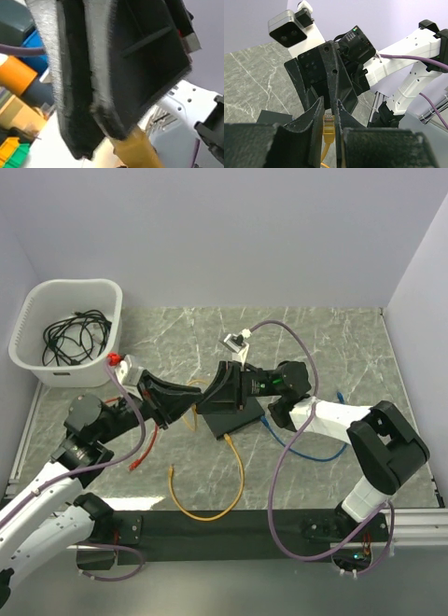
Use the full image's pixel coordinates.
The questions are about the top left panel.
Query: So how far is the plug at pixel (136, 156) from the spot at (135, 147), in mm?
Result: 4
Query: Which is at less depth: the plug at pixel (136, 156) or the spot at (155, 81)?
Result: plug at pixel (136, 156)
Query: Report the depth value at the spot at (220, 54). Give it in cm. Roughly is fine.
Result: 75
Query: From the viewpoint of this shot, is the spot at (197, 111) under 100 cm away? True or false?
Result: True.
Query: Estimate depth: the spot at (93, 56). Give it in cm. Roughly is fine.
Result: 13
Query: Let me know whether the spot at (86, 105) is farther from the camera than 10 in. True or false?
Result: False.
